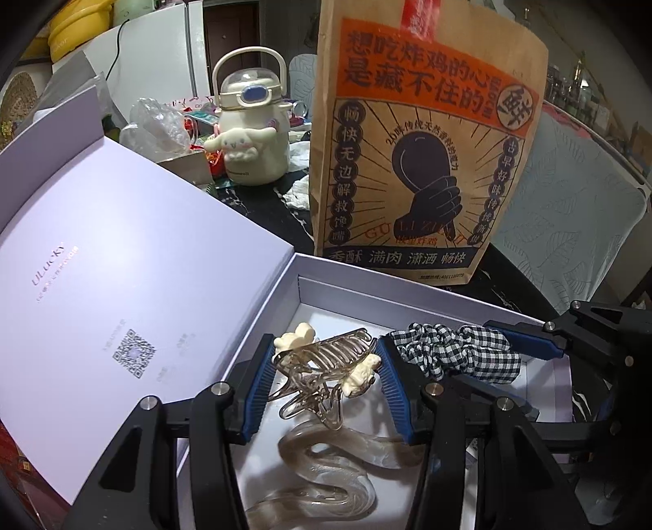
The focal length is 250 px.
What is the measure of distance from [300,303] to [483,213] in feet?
0.54

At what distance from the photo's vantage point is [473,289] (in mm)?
223

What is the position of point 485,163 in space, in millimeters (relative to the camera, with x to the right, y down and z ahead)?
(109, -76, 131)

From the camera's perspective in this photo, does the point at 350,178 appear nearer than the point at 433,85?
No

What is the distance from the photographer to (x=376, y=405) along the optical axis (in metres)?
0.15

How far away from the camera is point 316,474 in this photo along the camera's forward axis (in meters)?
0.10

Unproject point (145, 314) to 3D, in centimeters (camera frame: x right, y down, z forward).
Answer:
(-9.3, 2.0, 10.4)

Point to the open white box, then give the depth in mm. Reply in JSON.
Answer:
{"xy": [428, 291], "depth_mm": 154}

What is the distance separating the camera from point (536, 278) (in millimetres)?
525

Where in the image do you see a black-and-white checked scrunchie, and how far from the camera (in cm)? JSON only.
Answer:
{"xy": [456, 356], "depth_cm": 11.4}

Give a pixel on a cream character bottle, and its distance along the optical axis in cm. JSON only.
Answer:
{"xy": [252, 122], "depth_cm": 24.6}

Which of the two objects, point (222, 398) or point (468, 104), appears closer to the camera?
point (222, 398)

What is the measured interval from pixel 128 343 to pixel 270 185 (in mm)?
286

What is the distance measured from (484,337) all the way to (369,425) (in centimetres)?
9.3

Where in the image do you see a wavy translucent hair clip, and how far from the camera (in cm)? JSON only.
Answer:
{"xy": [326, 473], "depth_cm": 9.7}

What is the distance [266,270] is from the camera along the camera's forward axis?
0.15m

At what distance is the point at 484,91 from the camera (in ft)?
0.31

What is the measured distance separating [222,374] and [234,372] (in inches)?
1.26

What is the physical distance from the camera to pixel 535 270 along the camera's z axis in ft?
1.73

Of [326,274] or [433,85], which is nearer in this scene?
[433,85]

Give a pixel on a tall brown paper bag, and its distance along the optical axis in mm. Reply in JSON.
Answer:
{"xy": [424, 155], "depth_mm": 131}

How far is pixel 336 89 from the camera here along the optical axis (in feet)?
0.33
